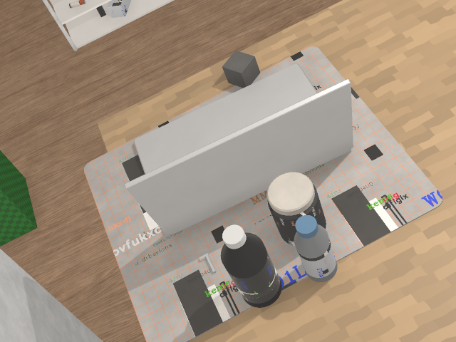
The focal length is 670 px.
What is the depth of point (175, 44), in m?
2.871
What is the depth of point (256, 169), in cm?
104.5
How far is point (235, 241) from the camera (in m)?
0.887
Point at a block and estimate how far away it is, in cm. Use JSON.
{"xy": [241, 69], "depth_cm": 124.6}
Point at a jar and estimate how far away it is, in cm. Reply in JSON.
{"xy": [293, 203], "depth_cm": 96.8}
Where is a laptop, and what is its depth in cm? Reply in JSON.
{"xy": [241, 151], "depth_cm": 97.2}
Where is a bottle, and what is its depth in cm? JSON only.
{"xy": [315, 249], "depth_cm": 92.9}
